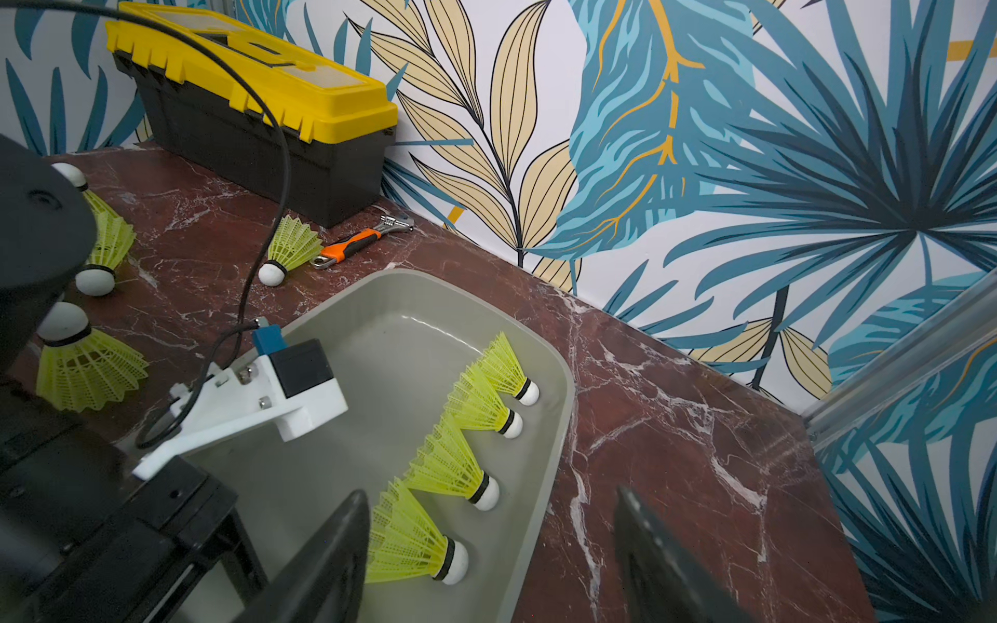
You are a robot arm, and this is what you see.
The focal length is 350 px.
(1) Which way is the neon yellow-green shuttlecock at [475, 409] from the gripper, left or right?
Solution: left
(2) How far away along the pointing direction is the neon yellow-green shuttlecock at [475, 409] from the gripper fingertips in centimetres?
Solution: 19.1cm
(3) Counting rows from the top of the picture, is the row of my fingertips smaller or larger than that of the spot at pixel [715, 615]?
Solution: smaller
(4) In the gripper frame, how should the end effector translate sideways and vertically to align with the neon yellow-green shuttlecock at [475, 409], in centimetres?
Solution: 1.6cm to the left / 13.9cm down
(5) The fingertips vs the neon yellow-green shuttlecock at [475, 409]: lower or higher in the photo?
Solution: lower
